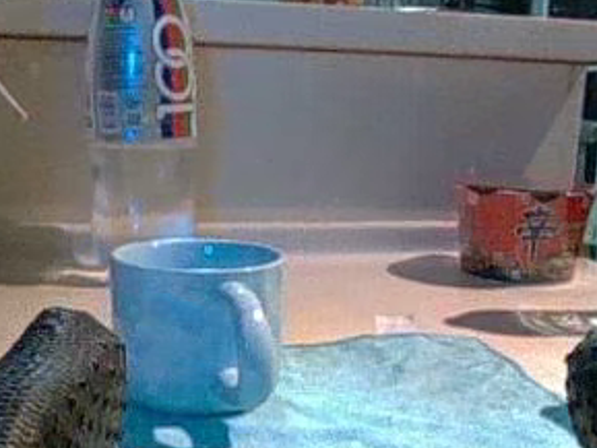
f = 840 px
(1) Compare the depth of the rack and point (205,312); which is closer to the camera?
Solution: Not found.
